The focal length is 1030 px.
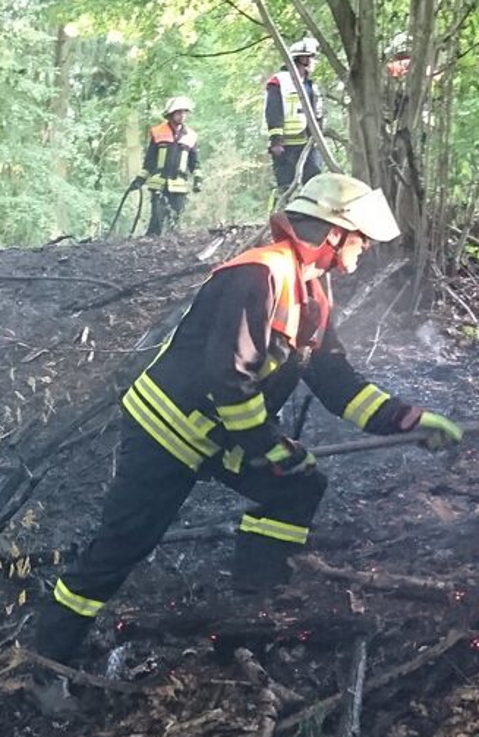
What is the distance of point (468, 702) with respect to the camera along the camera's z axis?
341 cm

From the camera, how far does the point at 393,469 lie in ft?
18.1

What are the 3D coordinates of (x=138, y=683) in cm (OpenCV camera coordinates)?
(-40, 125, 404)

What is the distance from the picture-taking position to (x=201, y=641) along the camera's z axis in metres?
4.23

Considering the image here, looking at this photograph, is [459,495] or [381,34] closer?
[459,495]

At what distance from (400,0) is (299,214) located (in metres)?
3.62

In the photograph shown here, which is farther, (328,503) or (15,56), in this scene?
(15,56)

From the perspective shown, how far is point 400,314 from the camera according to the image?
722 centimetres

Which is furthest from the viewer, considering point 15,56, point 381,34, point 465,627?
point 15,56

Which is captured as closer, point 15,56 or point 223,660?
point 223,660

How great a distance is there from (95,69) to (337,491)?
59.4ft

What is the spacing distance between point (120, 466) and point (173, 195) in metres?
8.88

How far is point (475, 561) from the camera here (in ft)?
14.2

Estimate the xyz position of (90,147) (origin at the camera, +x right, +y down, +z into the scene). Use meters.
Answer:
(-3.28, -4.85, 22.57)

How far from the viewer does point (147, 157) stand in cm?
1234

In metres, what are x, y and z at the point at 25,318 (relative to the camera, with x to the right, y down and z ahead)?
(-1.68, -0.39, 8.05)

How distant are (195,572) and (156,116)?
54.2 feet

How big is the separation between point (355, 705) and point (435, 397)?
2.95 meters

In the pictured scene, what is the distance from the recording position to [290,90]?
9.99 metres

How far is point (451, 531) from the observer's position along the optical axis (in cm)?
464

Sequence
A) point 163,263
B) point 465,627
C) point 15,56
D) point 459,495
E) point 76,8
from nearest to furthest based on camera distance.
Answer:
point 465,627 < point 459,495 < point 163,263 < point 76,8 < point 15,56

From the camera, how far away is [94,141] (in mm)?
22618

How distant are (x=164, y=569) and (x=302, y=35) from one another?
18.4 feet
